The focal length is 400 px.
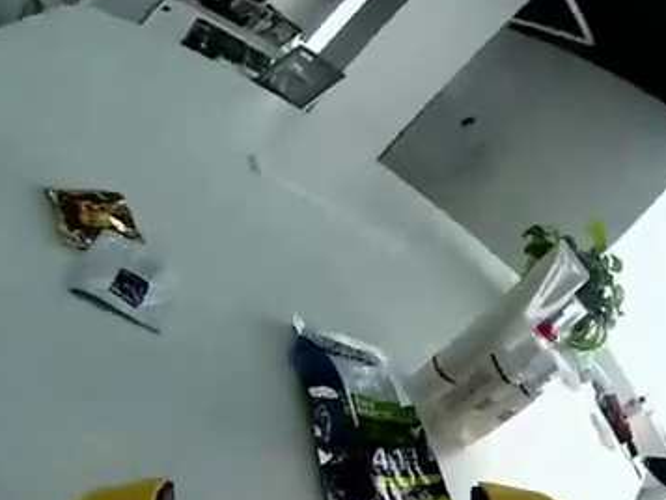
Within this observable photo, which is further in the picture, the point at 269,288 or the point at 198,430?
the point at 269,288

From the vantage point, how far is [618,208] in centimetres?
218.3

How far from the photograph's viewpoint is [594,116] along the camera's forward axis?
2484 mm

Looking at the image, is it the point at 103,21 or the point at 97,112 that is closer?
the point at 97,112

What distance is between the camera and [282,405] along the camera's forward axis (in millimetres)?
224

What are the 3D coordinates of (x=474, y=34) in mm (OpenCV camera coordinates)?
(1096, -1741, 2637)

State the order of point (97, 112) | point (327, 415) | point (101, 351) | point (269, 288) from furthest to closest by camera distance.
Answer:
point (97, 112) → point (269, 288) → point (327, 415) → point (101, 351)

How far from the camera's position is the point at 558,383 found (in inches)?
31.84

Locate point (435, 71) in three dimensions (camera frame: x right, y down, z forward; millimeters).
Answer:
(792, -1422, 2806)

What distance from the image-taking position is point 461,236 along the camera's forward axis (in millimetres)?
1259

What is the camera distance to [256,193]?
1.436 ft

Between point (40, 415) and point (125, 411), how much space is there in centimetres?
4.3

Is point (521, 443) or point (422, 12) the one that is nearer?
point (521, 443)

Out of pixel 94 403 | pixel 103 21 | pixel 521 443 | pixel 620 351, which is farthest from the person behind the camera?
pixel 620 351

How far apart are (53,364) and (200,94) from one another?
56.3 cm

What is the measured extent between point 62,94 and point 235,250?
10.67 inches

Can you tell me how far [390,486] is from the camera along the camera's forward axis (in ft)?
0.727

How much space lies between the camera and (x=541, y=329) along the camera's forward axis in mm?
314

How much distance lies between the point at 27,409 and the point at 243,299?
174 mm

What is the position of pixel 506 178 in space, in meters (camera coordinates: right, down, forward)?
(1.368, -0.609, 2.898)

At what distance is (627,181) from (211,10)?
327.6 cm

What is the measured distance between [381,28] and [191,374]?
2881 millimetres

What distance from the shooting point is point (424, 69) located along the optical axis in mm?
2778
